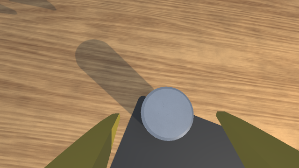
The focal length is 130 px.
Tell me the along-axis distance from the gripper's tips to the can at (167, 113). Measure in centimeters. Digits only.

5.7

